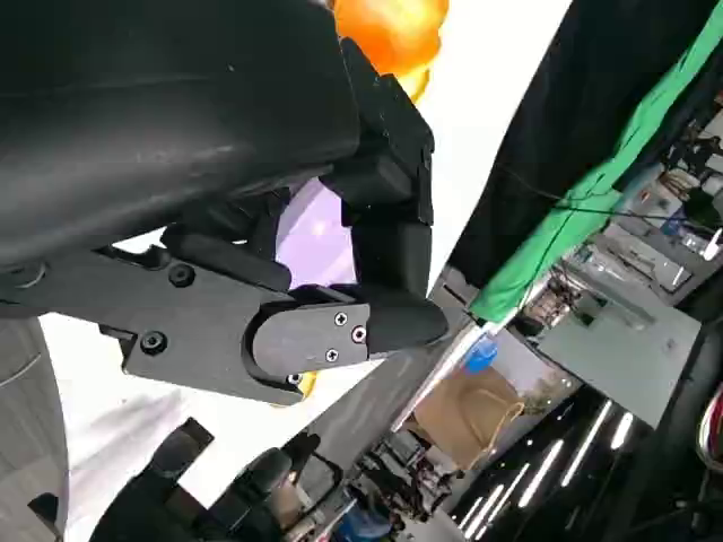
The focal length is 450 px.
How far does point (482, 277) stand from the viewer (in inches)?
38.27

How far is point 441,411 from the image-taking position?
134.7cm

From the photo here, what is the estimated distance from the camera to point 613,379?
1.175 metres

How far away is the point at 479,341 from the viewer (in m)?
1.255

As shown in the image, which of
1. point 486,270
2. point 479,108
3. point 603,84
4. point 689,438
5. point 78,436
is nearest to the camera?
point 78,436

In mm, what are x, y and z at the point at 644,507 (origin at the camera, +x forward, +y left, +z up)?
(3466, -2184, -1861)

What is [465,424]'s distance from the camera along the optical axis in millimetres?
1322

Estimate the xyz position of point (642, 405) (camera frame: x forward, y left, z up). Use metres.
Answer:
(1.124, -0.701, -0.342)

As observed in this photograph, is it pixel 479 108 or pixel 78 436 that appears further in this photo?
pixel 479 108

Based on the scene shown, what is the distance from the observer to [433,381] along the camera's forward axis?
4.024 feet

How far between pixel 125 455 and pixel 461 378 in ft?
3.570

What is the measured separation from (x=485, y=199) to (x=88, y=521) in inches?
30.12

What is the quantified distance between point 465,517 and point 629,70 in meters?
4.904

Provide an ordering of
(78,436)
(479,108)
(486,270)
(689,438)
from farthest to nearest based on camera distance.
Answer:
1. (689,438)
2. (486,270)
3. (479,108)
4. (78,436)

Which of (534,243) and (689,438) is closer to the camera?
(534,243)

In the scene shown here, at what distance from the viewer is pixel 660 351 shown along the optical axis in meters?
1.249

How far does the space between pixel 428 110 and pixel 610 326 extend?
1174 mm

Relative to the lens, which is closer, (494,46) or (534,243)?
(494,46)

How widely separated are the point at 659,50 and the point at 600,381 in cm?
82.9

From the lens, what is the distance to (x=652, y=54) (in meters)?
0.649

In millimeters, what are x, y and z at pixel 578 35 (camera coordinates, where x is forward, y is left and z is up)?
(626, -301, 340)

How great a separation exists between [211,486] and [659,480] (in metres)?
4.098

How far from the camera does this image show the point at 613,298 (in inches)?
53.98
